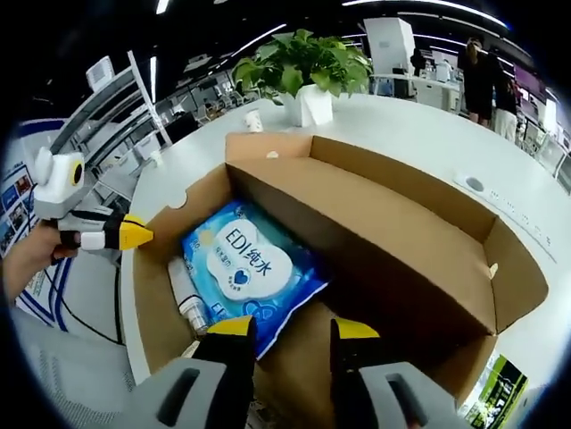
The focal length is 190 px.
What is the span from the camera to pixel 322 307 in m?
0.162

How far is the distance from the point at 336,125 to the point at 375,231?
46.4 cm

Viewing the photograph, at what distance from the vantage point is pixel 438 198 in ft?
0.555

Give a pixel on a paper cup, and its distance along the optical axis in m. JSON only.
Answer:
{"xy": [254, 120], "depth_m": 0.524}

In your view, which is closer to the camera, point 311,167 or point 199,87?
point 311,167

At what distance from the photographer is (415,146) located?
0.314 meters

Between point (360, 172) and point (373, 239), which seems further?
point (360, 172)

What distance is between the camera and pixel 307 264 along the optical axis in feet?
0.532

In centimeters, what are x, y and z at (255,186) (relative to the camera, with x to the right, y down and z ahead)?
(-3.6, -4.3, 18.1)

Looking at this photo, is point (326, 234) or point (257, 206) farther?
point (257, 206)

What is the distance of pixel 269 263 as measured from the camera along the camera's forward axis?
0.579ft

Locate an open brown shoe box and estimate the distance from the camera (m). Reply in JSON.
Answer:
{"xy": [268, 147], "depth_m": 0.250}

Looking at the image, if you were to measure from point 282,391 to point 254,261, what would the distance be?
126 mm

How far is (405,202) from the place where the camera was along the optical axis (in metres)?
0.179

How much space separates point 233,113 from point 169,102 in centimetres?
535.0

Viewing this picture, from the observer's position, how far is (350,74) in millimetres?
329

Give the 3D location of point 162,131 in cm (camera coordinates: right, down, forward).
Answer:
(-131.9, -100.2, 139.0)

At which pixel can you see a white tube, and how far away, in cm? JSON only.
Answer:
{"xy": [186, 299], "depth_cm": 16.6}

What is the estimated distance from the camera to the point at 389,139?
348 mm

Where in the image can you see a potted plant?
(303, 63)
